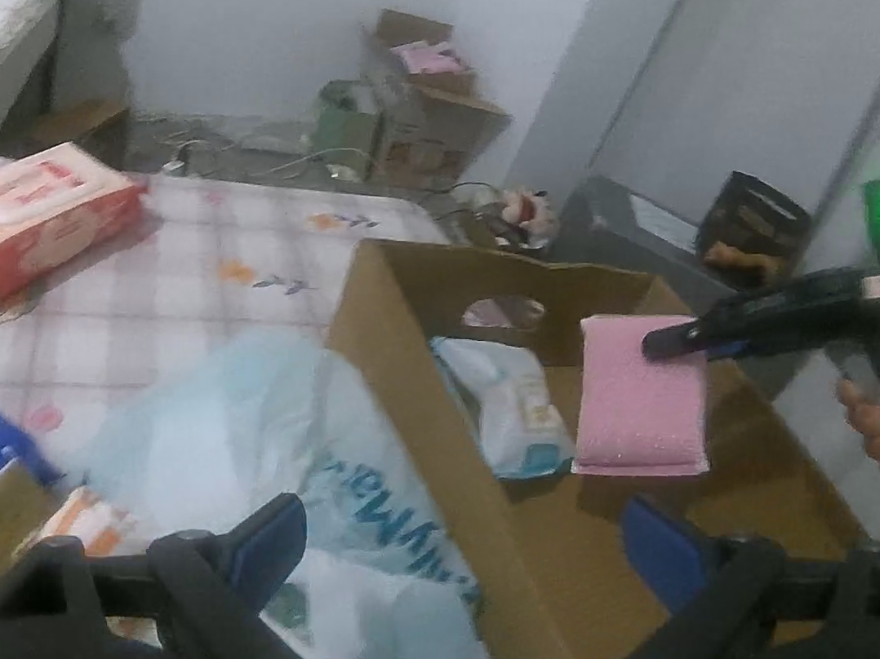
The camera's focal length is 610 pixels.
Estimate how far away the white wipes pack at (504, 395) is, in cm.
45.6
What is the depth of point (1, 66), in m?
0.646
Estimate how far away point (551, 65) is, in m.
1.531
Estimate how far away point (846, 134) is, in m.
1.154
